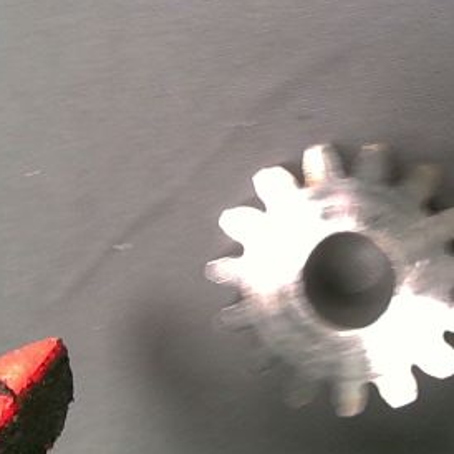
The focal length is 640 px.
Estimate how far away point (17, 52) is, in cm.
11.8
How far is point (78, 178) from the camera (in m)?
0.118
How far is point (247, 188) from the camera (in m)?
0.114
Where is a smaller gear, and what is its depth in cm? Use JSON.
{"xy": [348, 274], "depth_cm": 11.0}
